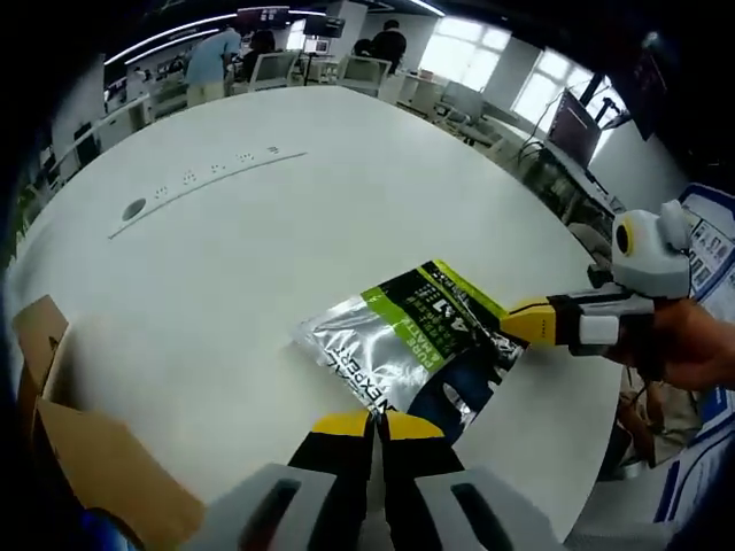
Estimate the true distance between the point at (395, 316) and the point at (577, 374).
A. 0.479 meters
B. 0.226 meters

B.

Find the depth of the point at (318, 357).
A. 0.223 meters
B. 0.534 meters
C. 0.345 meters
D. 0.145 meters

D.

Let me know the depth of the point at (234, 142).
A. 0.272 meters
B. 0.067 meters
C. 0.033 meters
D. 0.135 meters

A.

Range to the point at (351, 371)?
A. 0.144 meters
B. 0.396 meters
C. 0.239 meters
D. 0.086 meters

A.

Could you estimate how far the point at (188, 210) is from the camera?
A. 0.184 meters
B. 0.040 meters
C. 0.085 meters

A.

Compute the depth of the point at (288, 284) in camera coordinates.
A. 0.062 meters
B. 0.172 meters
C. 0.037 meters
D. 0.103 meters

B.

